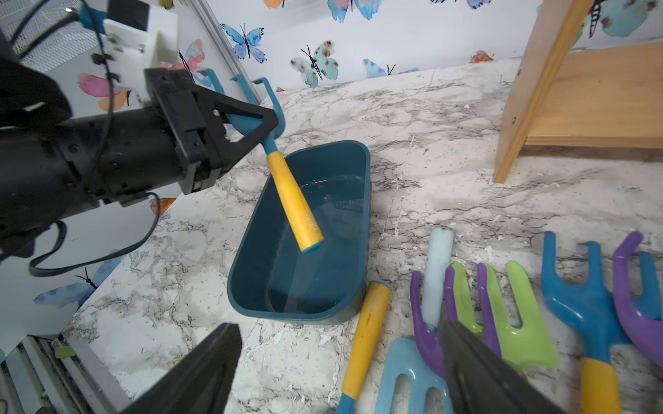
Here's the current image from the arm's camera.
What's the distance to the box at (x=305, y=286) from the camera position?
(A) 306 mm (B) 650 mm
(A) 306 mm
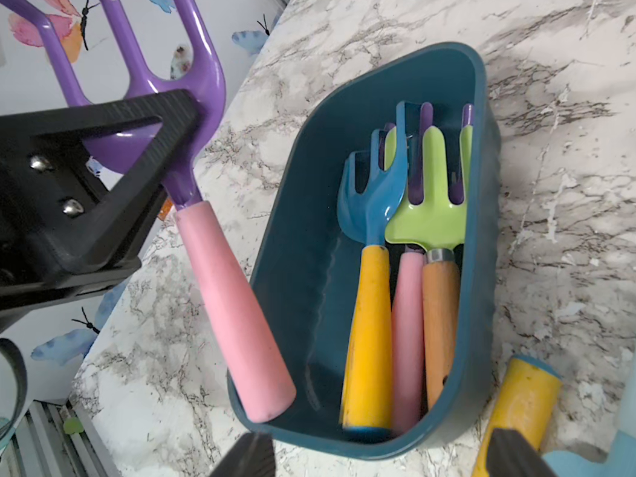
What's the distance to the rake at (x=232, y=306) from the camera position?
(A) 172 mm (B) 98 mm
(A) 172 mm
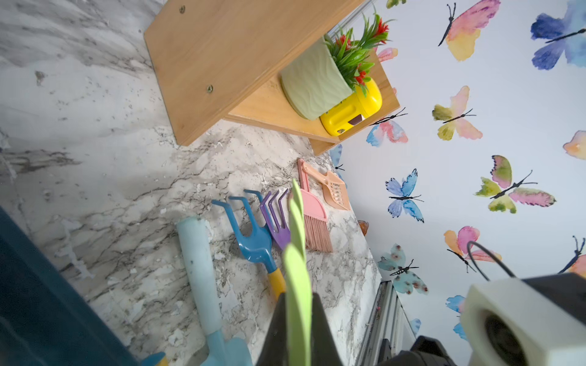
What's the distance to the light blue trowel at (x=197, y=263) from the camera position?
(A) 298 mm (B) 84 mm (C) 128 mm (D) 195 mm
(D) 195 mm
